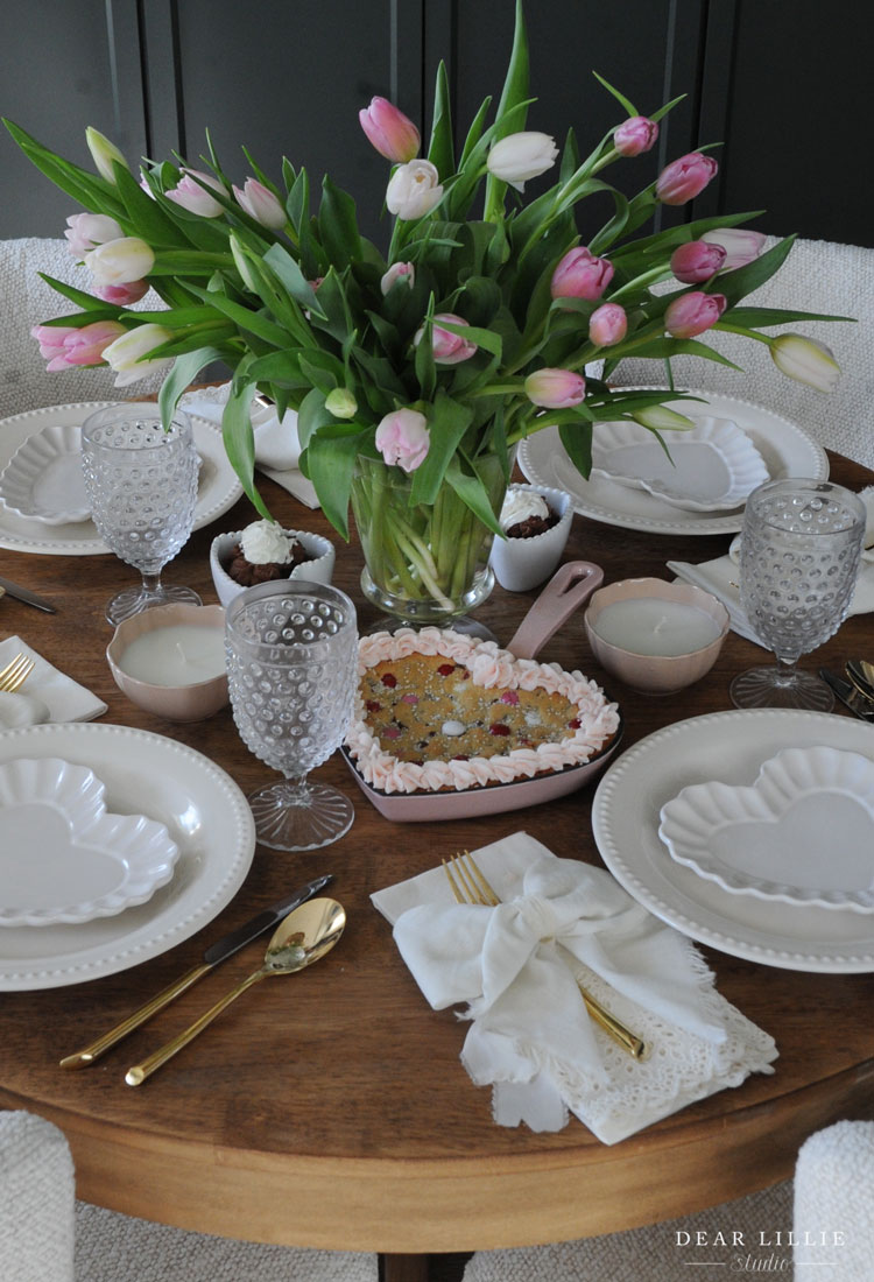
- How far from the camera would you say the black-handled knife at pixel (199, 971) is? In centimeters, please. A rough figure will do.
- Around 115 cm
- Tell me the distance between the camera and the hobnail glass goblet at pixel (293, 703). In centimeters, please. A rough figure will do.
- Around 121 cm
- what depth is the eyelet lace napkin at pixel (549, 998) at
In centimeters, please. A rough figure will do.
- Around 113 cm
